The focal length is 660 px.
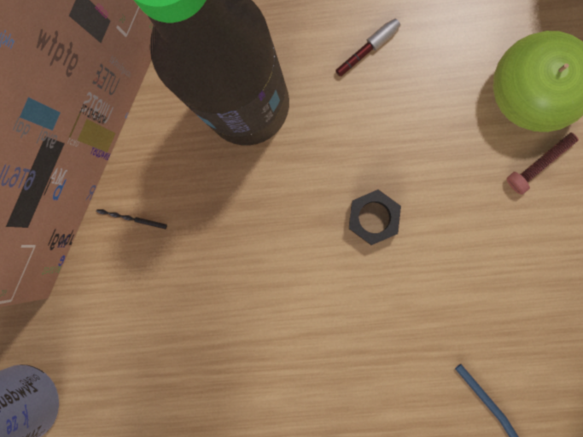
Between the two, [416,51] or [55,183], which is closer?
[55,183]

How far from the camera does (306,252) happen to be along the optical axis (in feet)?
1.49

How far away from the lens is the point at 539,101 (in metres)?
0.40

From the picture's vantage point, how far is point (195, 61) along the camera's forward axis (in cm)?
28.9

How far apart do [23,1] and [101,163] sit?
0.17 meters

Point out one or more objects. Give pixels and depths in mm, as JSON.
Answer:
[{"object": "bolt", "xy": [540, 164], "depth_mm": 435}, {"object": "bottle", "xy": [208, 43], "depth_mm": 279}, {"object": "plug", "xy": [370, 45], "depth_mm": 448}, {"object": "nut", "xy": [387, 205], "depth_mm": 435}]

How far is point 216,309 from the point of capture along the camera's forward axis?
0.46m

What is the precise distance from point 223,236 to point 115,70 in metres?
0.13

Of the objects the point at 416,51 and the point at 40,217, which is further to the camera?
the point at 416,51

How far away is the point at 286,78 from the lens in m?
0.46

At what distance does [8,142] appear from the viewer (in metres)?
0.33

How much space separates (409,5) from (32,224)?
0.29m

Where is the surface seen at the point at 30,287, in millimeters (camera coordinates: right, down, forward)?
(-170, 45, 427)

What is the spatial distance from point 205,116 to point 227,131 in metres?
0.04

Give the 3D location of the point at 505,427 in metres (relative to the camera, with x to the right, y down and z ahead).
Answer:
(0.139, 0.135, 0.436)

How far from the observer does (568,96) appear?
0.39 metres

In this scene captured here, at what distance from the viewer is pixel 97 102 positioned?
1.343 feet
